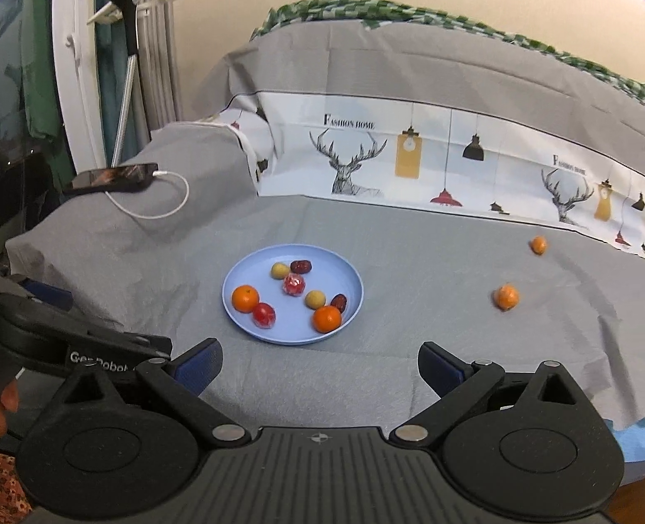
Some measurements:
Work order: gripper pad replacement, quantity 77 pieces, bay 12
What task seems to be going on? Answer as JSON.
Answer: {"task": "gathering small fruits onto a plate"}
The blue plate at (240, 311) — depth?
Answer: In camera coordinates, the blue plate at (240, 311) has a depth of 0.41 m.
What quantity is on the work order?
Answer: The quantity is 77 pieces.
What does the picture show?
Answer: A gripper faces a grey-covered surface with a plate of small fruits, two loose orange items, a phone on a white cable and a strip printed with deer and lamps.
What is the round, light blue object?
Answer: A plate
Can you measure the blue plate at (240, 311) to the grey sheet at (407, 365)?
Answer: The blue plate at (240, 311) and the grey sheet at (407, 365) are 0.23 m apart.
